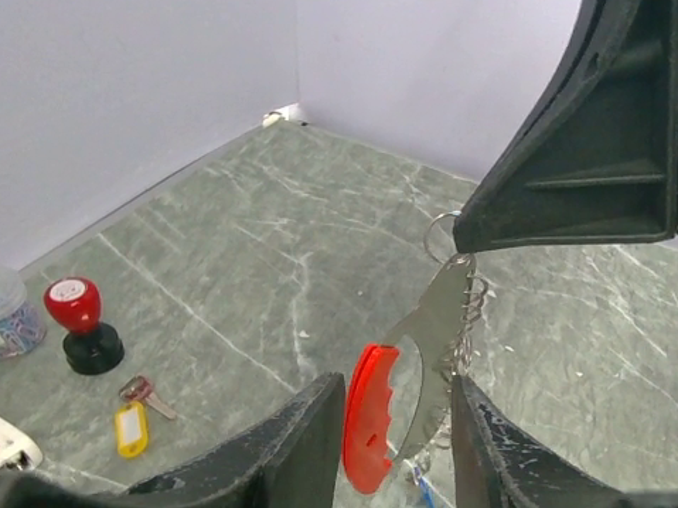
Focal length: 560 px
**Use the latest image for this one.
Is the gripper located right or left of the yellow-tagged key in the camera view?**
right

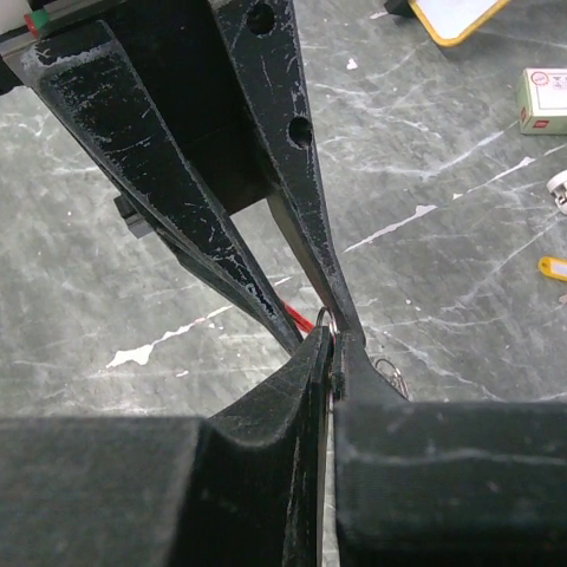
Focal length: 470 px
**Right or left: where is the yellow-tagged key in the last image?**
right

